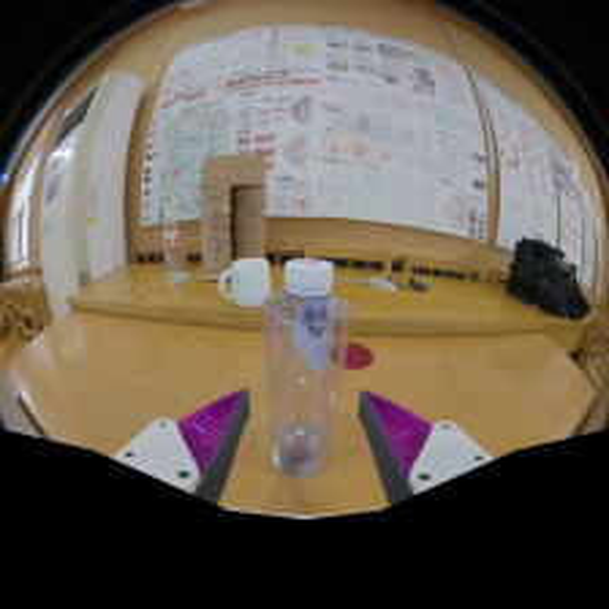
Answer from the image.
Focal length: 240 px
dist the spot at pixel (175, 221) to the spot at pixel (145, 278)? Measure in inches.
My estimate is 9in.
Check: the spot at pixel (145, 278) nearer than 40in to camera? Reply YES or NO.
YES
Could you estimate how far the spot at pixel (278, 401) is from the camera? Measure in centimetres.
Around 17cm.
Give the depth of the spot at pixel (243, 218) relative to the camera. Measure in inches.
Maybe 30in.
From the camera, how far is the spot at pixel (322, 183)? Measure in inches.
Close to 33in.
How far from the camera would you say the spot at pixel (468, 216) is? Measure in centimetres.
Depth: 85cm.
